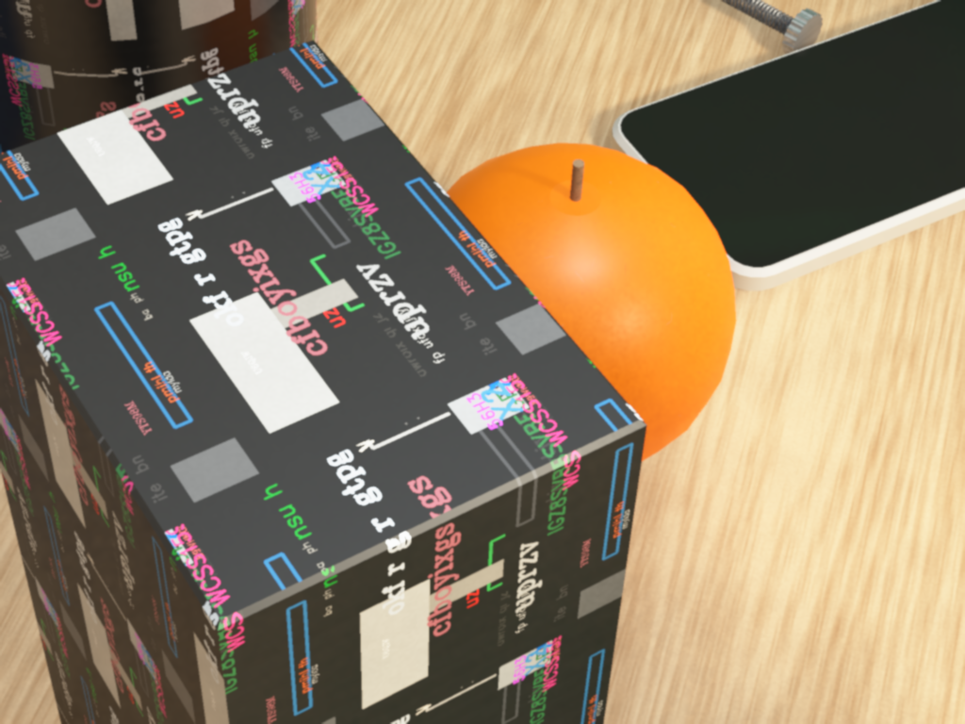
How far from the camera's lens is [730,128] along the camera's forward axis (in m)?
0.55

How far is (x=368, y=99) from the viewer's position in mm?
565

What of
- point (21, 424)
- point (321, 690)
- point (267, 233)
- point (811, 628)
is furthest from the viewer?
point (811, 628)

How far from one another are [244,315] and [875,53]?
0.33m

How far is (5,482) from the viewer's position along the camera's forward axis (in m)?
0.35

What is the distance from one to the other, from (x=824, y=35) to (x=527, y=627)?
338 millimetres

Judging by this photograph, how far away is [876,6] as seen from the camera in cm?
60.0

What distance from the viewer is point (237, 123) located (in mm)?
311

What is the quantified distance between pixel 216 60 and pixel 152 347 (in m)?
0.16

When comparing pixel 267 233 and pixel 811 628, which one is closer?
pixel 267 233

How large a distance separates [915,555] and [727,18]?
19.7 cm

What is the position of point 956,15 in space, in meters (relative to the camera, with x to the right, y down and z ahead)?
(0.138, -0.101, 0.585)

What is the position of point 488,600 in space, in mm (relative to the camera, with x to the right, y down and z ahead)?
(1, 34, 283)

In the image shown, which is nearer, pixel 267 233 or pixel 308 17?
pixel 267 233

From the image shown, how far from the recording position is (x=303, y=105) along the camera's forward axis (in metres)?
0.31

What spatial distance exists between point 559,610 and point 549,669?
0.02m

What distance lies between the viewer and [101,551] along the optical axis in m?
0.30

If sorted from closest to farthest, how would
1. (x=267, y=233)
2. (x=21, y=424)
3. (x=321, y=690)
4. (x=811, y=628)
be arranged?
(x=321, y=690) → (x=267, y=233) → (x=21, y=424) → (x=811, y=628)

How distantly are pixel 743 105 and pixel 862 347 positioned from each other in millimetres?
86

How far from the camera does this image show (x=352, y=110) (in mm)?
314

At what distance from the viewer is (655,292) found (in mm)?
431

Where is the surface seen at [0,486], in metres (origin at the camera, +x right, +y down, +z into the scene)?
(-0.113, 0.029, 0.471)
